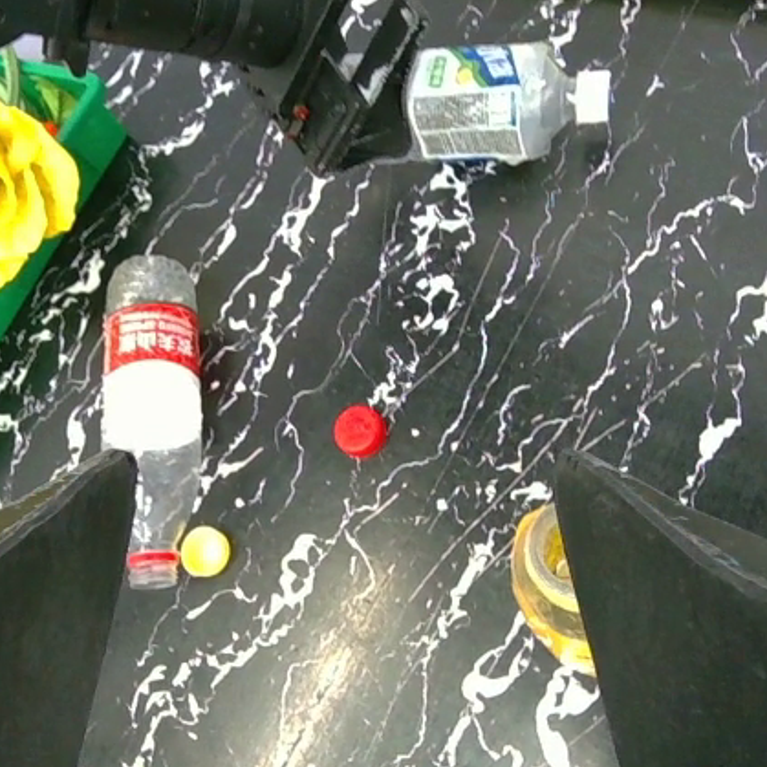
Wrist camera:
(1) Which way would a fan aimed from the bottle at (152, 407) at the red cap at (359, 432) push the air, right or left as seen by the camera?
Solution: right
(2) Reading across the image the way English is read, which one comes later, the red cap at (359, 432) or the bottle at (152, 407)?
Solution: the red cap
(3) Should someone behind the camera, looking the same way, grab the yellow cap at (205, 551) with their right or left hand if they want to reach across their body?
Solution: right
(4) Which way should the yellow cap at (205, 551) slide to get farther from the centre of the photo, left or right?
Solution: left
